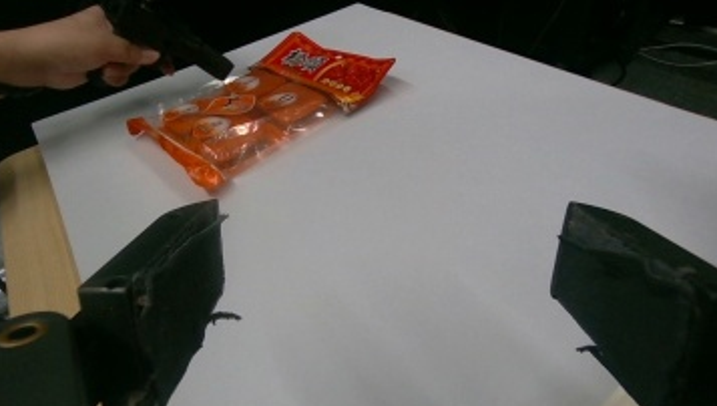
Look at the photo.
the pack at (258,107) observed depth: 18 inches
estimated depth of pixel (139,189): 16 inches
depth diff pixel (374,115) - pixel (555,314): 7 inches
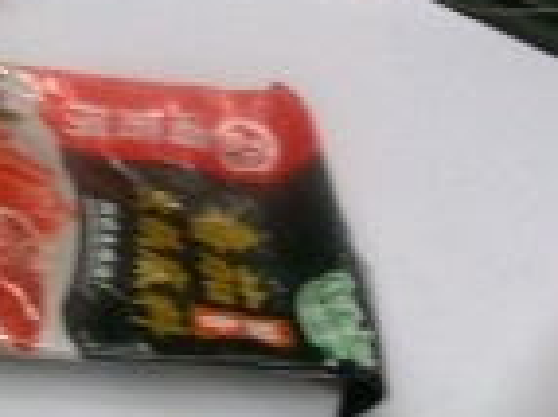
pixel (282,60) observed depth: 18 inches
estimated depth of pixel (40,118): 13 inches
